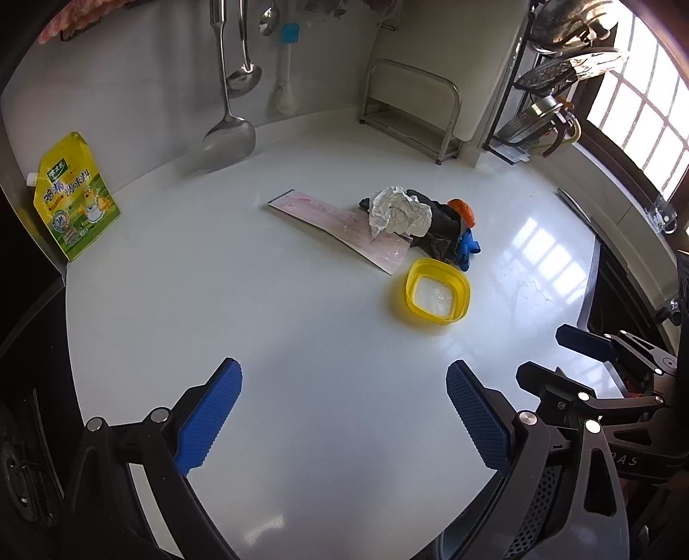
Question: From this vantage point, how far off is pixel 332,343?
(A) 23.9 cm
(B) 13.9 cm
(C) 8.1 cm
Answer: A

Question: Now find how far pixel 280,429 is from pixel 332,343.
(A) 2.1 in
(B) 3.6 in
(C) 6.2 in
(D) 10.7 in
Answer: B

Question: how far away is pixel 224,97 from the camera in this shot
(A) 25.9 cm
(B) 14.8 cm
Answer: A

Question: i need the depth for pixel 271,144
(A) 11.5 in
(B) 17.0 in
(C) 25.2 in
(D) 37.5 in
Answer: B

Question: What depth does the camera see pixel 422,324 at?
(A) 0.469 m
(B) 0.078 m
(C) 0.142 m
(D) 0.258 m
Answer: D

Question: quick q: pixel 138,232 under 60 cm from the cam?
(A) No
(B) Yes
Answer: B

